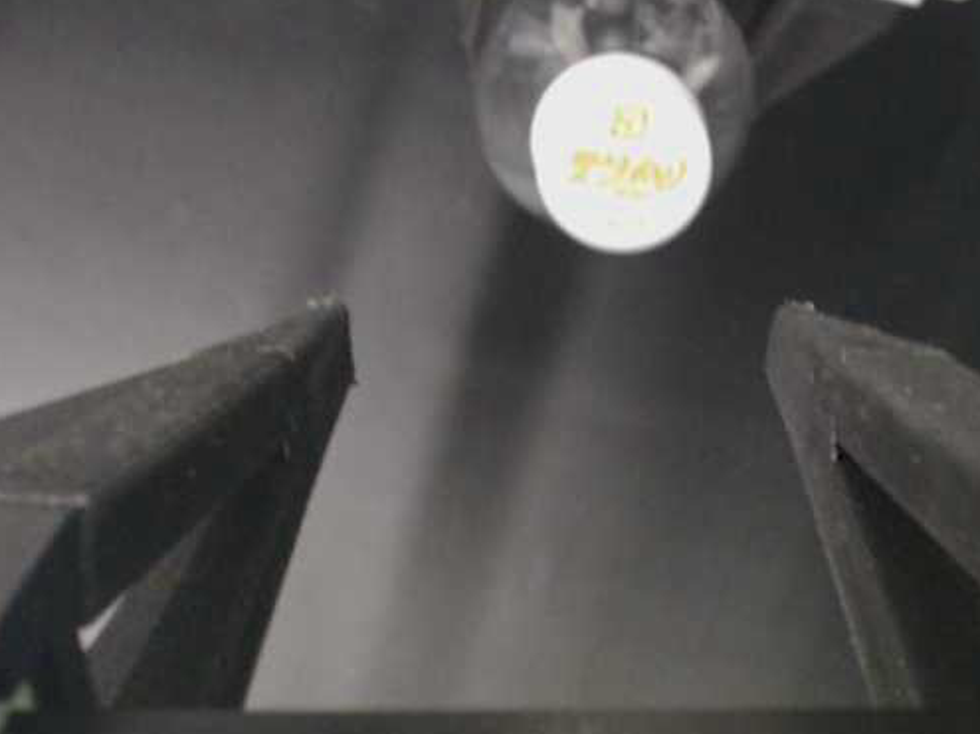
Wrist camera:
the bottle cap @ [620, 153] how wide
3.1 centimetres

For this image, determine the depth of the bottle cap @ [620, 153].
22.3 centimetres

